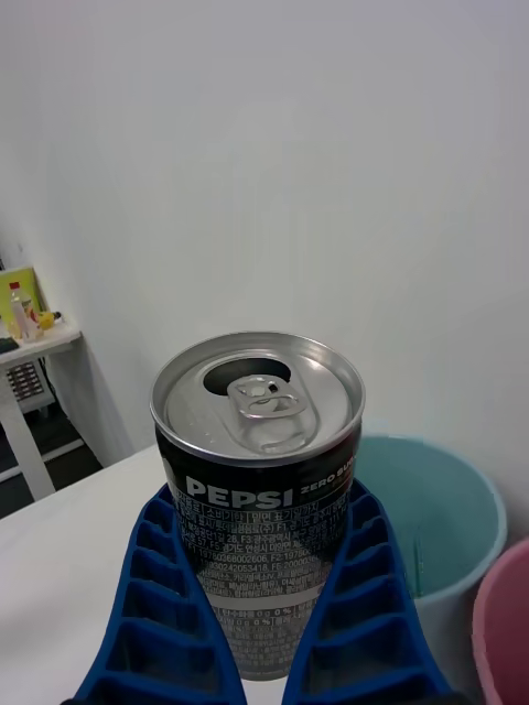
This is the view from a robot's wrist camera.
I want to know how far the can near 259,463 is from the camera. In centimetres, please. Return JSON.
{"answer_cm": 9.1}
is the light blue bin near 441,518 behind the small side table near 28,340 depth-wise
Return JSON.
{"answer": false}
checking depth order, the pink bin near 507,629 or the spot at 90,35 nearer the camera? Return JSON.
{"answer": "pink bin near 507,629"}
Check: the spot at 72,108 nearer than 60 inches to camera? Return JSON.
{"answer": true}
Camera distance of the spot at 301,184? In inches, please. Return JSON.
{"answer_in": 14.9}
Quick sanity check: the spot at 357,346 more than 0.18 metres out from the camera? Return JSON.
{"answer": true}
